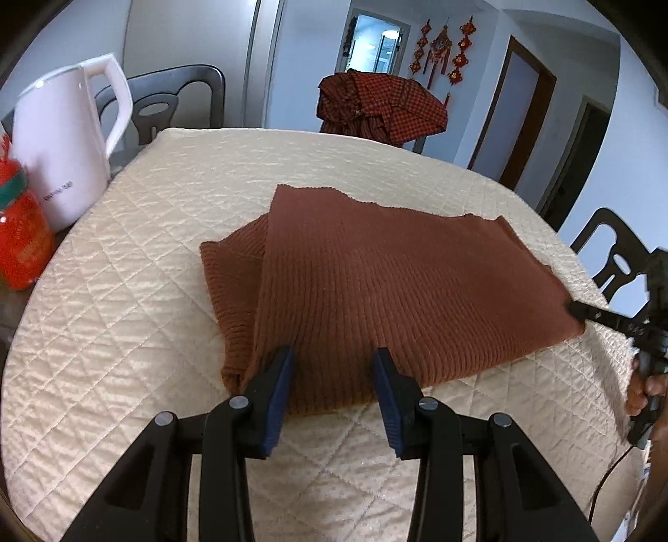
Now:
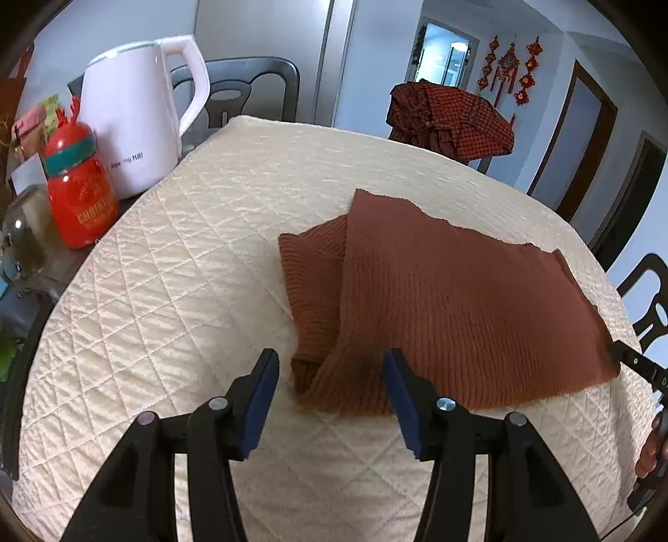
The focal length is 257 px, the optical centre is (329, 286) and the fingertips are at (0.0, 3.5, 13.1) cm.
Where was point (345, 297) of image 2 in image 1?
[263, 299]
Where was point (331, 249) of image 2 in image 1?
[254, 251]
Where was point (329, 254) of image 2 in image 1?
[251, 256]
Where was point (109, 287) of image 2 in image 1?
[52, 323]
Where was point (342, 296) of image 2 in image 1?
[260, 298]
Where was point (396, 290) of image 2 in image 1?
[320, 282]
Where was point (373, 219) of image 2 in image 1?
[295, 213]
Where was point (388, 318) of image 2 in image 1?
[311, 313]
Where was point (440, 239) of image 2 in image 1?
[369, 222]
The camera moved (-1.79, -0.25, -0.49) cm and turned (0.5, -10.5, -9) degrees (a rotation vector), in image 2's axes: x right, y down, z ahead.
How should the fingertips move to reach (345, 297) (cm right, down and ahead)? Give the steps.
Same point in image 1: (263, 299)
Lens distortion: small
Without the rotation = (263, 299) rotated by (-0.5, 10.5, 9) degrees = (310, 294)
Shift in x = 310 − 345 = -35 px
Pixels from centre = 310 − 329 = -19 px
Depth = (focal length × move right − pixels from centre × move ahead) / shift = (257 × (-1.79) − (-19) × (-0.49)) / (-35) = (-460.03 − 9.31) / (-35) = -469.34 / (-35) = 13.4 cm
Right of the camera = (x − centre x) × depth / focal length = (345 − 329) × 13.4 / 257 = 0.8 cm
Down from the camera = (y − centre y) × depth / focal length = (297 − 286) × 13.4 / 257 = 0.6 cm
From the fingertips = (right, down, depth) − fingertips = (0.8, 0.6, 13.4) − (0.0, 3.5, 13.1) = (0.8, -2.9, 0.3) cm
Between the fingers? no
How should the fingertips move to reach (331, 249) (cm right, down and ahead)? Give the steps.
Same point in image 1: (254, 251)
Lens distortion: too large to triangulate
Depth ≈ 18.7 cm
Right of the camera = (x − centre x) × depth / focal length = (331 − 329) × 18.7 / 257 = 0.1 cm
Down from the camera = (y − centre y) × depth / focal length = (249 − 286) × 18.7 / 257 = -2.7 cm
From the fingertips = (right, down, depth) − fingertips = (0.1, -2.7, 18.7) − (0.0, 3.5, 13.1) = (0.1, -6.2, 5.6) cm
Between the fingers? no
